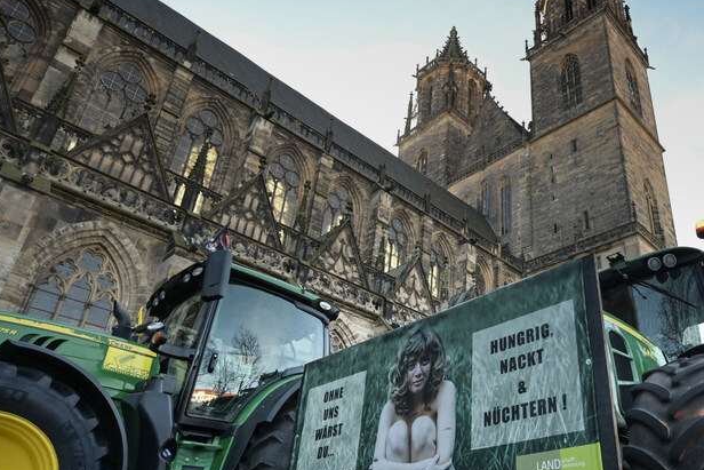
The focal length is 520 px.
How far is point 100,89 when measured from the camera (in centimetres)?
1471

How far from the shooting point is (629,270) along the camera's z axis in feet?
12.5

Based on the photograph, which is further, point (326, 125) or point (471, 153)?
point (471, 153)

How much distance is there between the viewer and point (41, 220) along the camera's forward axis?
33.4 ft

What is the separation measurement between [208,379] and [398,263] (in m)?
16.9

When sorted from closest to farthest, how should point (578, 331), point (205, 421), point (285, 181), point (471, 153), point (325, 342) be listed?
point (578, 331)
point (205, 421)
point (325, 342)
point (285, 181)
point (471, 153)

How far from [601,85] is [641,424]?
95.5ft

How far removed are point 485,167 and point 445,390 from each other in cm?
3081

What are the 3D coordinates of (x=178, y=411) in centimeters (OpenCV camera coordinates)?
(-126, 128, 356)

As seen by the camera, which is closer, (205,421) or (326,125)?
(205,421)

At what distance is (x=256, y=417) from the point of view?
144 inches

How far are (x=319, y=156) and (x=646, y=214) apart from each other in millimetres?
15479

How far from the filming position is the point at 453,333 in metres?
2.61

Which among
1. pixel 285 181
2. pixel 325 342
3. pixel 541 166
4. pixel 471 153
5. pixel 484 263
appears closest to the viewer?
pixel 325 342

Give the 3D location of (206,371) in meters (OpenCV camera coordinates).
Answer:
(-1.13, 1.05, 3.84)

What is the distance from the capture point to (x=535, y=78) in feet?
104

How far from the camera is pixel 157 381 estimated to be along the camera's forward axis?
3381mm

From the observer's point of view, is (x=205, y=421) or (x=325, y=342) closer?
(x=205, y=421)

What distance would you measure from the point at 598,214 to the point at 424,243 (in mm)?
8537

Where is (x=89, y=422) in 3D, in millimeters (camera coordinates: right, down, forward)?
(-1417, 1012, 2592)

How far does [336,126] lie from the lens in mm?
25904

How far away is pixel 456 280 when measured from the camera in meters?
22.2

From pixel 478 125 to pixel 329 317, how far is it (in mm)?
32280
